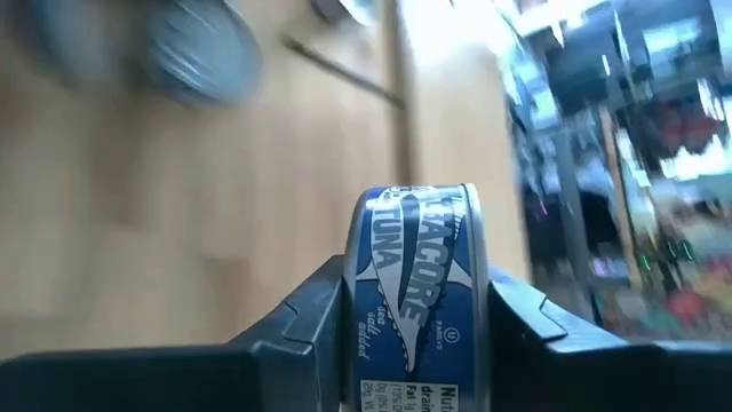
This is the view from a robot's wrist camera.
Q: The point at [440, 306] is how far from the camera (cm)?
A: Close to 8.1cm.
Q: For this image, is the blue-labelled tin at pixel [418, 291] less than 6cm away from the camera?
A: nope
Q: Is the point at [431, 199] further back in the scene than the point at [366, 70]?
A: nope
